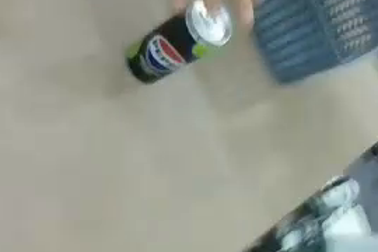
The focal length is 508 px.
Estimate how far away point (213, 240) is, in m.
0.651
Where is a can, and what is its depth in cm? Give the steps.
Pixel: (179, 48)
Edge pixels: (164, 21), (194, 62)
Size in the image = sqrt((194 - 164)**2 + (62 - 21)**2) = 51 px
Physical size ~ 5.5 cm
Distance from the camera = focal length * physical size / size in the image = 508 * 5.5 / 51 = 54.8 cm
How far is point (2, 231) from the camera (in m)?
0.490
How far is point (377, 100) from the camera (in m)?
0.952
